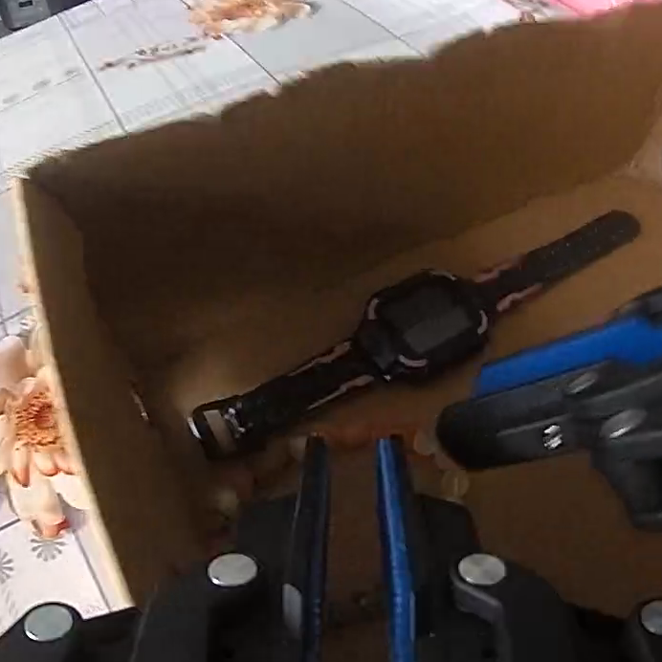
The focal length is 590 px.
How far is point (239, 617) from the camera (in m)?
0.072
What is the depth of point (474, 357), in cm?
23.5
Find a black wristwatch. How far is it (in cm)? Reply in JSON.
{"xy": [426, 322], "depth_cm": 22.4}
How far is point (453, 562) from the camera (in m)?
0.080
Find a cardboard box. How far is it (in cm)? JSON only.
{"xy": [197, 257], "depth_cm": 20.7}
